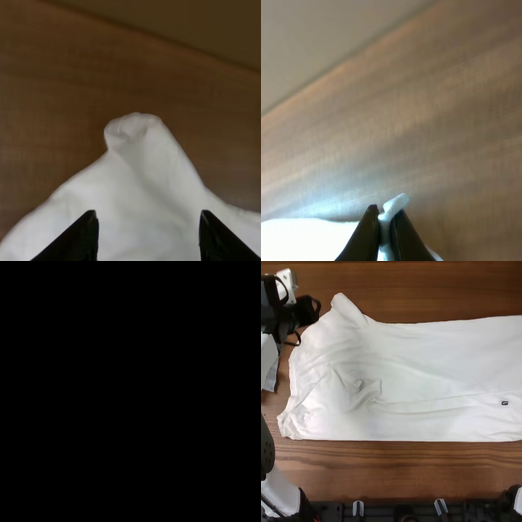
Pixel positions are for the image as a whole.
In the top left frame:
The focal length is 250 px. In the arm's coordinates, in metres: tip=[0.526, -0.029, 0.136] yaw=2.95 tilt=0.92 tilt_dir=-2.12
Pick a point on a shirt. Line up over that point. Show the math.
Shirt: at (143, 165)
Where the gripper would land: (81, 228)
Offset right in the picture: about 0.059 m
Offset up in the picture: about 0.064 m
Picture right, in the arm's axes = (cos(yaw), sin(yaw)) = (cos(2.95), sin(2.95)) = (-0.982, 0.190)
Picture up, in the arm's axes = (-sin(yaw), cos(yaw)) = (-0.190, -0.982)
Move = offset right * picture right + offset up * picture up = 0.059 * (-0.982, 0.190) + 0.064 * (-0.190, -0.982) = (-0.070, -0.052) m
Target = tip + move = (0.526, -0.029) + (-0.070, -0.052) = (0.456, -0.081) m
Length of the move = sqrt((-0.070)^2 + (-0.052)^2) = 0.087 m
Lined up to begin with (within 0.02 m)? 0.087 >= 0.02, so no
